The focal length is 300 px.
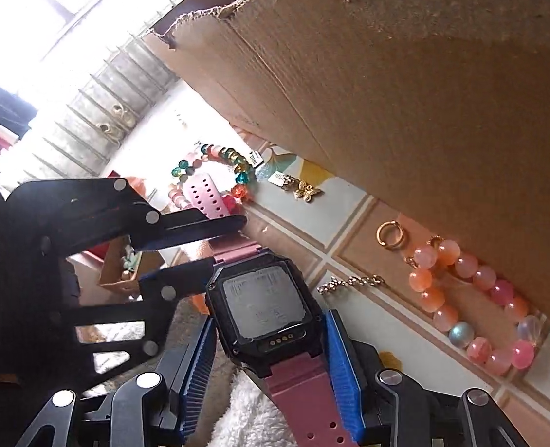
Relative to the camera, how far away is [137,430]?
49 millimetres

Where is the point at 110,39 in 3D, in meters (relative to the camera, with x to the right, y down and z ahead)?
(-1.244, -1.444, 1.714)

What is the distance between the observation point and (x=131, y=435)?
47mm

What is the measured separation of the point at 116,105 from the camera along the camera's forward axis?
78.41 inches

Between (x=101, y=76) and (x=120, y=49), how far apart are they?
0.842 ft

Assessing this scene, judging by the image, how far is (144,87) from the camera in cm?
206.9

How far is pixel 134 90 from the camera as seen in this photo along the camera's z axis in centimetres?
203.1

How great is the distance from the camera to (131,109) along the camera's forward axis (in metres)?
2.084

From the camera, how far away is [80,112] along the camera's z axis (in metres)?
1.837

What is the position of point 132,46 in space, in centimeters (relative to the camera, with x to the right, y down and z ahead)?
(-110.1, -141.0, 184.7)

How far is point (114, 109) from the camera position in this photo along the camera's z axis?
199.7cm

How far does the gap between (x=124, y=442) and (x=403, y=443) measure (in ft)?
0.194

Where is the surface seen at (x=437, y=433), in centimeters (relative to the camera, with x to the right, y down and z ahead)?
(3.9, 4.9, 5.0)

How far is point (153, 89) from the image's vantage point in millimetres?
2119
